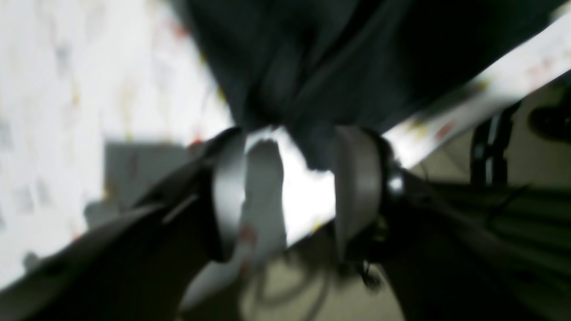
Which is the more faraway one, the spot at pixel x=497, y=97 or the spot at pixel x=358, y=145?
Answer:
I think the spot at pixel x=497, y=97.
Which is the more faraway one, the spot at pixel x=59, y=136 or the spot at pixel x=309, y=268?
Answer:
I think the spot at pixel x=309, y=268.
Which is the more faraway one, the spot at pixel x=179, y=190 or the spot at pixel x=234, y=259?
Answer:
I think the spot at pixel x=234, y=259.
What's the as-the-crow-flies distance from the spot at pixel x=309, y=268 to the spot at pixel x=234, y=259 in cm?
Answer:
They're about 69.4 cm apart.
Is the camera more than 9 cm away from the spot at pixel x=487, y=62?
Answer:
Yes
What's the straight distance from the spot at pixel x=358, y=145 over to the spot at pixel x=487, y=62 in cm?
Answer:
Estimated: 14.6 cm.
